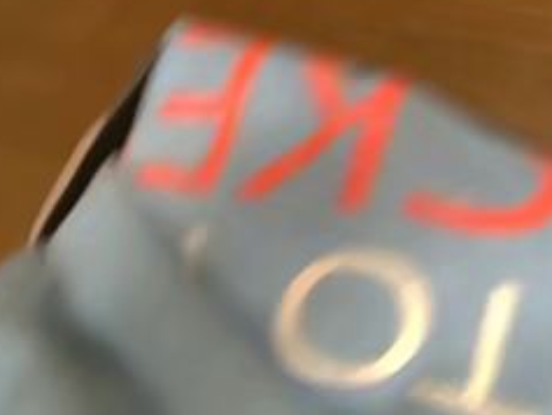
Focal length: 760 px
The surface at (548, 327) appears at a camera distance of 20.7 centimetres.
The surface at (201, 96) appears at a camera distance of 24.0 centimetres.
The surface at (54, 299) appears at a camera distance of 23.7 centimetres.
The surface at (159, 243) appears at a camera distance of 23.1 centimetres.
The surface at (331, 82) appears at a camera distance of 22.8 centimetres.
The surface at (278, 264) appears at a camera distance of 21.8 centimetres.
